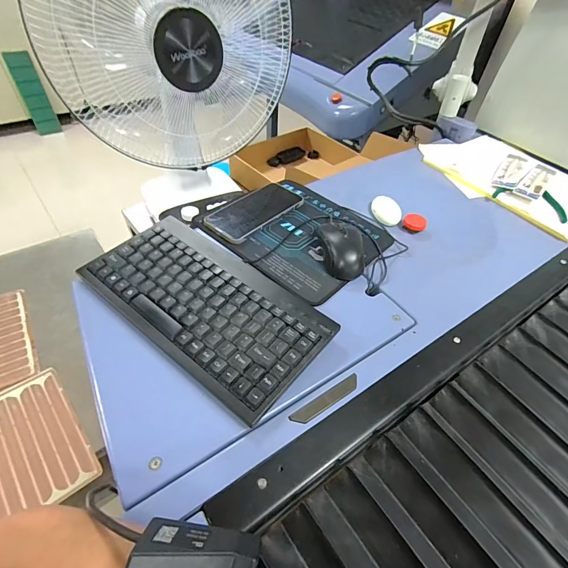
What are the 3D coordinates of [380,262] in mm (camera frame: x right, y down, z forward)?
(140, -29, 485)

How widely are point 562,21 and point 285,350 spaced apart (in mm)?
862

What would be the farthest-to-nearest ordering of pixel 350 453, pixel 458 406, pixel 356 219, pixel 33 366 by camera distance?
pixel 33 366, pixel 356 219, pixel 458 406, pixel 350 453

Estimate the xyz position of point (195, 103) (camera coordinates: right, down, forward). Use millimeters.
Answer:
(-216, -445, 879)

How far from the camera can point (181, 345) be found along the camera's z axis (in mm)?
354

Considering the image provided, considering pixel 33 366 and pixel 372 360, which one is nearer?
pixel 372 360

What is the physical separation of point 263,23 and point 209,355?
72.7 cm

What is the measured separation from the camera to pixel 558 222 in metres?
0.585

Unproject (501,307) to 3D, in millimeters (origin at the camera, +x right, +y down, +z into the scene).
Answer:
(299, 33, 452)

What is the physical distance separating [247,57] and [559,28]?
0.634 metres

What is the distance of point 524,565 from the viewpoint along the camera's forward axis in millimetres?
262

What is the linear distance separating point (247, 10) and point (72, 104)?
39.4 centimetres

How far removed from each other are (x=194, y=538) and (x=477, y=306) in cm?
42.4

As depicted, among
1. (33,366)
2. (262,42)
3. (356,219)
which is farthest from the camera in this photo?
(262,42)

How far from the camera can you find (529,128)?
78.1cm

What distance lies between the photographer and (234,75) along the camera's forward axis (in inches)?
32.10

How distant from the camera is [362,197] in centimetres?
62.6

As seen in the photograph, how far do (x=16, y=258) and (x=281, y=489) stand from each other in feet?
2.962

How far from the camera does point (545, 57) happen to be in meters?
0.719

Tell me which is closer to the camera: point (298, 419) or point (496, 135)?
point (298, 419)

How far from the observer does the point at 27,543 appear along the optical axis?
20.1 centimetres

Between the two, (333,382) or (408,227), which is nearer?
(333,382)

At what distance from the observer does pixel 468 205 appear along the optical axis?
0.624 meters
